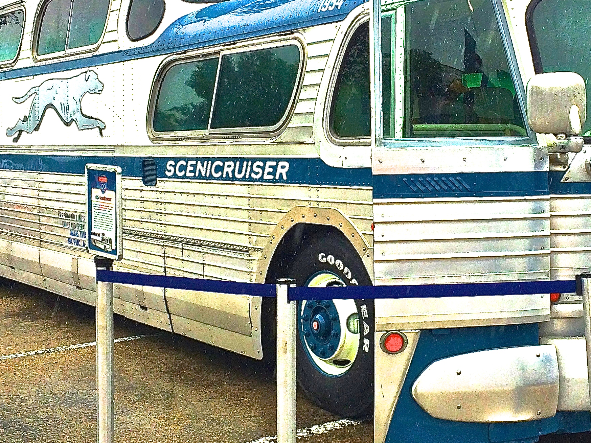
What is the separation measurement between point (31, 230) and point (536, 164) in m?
6.42

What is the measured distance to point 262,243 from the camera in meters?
5.81

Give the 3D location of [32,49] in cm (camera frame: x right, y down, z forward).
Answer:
(-259, -170, 921)

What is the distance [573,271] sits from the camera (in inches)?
164

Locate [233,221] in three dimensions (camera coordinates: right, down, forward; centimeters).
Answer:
(-40, 0, 610)

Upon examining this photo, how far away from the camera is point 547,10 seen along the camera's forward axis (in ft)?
14.2

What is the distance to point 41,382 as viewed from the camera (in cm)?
682

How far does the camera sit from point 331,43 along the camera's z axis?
5.23 m

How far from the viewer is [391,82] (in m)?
4.25

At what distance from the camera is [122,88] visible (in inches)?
293

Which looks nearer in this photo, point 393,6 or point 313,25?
point 393,6

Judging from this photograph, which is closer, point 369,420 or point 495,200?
point 495,200

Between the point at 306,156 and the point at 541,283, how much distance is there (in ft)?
6.19

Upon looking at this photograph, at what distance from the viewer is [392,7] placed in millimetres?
4314

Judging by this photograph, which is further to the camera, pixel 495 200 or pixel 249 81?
pixel 249 81

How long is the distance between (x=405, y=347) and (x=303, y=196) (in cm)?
150

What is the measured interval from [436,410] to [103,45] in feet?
15.8

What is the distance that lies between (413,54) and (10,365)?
4.55 metres

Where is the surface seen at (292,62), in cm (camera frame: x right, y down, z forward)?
(-2, -97, 557)

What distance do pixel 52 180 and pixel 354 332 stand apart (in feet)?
14.9

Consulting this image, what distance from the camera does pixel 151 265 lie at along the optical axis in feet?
23.4
